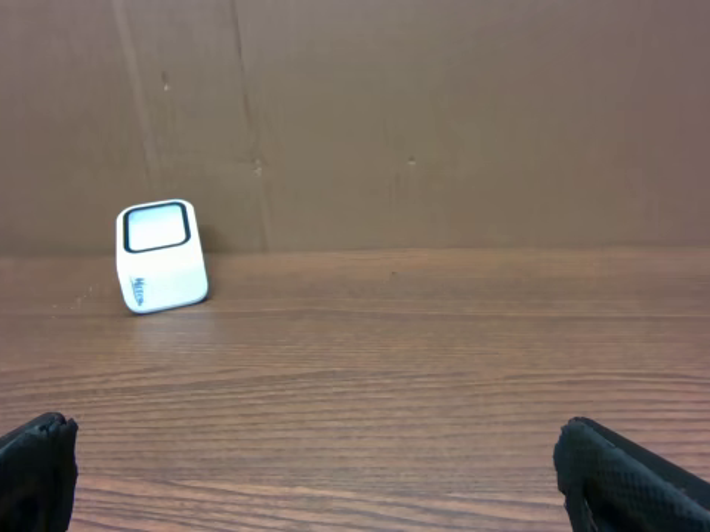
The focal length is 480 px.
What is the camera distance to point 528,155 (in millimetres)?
574

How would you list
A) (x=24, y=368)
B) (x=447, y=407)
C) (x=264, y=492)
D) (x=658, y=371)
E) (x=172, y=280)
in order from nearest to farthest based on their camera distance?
(x=264, y=492) → (x=447, y=407) → (x=658, y=371) → (x=24, y=368) → (x=172, y=280)

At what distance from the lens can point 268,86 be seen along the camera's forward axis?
1.850ft

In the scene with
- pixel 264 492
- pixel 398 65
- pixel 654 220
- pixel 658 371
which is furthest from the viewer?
pixel 654 220

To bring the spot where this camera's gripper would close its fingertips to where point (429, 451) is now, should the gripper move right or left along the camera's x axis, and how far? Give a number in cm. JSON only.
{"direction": "right", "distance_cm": 5.6}

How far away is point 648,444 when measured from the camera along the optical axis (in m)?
0.329

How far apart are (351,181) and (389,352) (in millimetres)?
255

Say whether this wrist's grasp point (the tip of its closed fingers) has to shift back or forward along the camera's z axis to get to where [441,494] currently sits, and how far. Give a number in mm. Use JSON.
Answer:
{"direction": "forward", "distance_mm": 204}

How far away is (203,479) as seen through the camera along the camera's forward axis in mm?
313

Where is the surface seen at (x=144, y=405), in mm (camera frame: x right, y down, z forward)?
(-172, 114, 381)

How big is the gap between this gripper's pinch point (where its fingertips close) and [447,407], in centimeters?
29.2

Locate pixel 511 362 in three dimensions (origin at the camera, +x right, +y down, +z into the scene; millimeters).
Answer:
(131, 82, 413)

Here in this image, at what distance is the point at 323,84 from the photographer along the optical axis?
21.98 inches

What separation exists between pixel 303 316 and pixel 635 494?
0.432 meters

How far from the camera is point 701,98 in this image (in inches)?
20.99

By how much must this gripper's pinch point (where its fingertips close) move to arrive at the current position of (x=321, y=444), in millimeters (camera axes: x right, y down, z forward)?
(-18, 91, 243)

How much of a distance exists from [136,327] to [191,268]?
0.083 meters

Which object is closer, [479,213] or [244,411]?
[244,411]

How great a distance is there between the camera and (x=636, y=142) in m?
0.558

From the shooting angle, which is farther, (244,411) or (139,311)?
(139,311)

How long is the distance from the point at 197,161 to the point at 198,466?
16.10 inches

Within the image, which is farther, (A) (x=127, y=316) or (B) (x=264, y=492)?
(A) (x=127, y=316)

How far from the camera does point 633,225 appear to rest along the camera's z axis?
0.600 m

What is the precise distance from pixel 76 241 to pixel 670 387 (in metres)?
0.728

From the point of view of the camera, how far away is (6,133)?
0.617m

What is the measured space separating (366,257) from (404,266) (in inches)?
2.18

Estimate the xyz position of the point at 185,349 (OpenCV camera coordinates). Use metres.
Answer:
(-0.162, 0.080, 0.451)
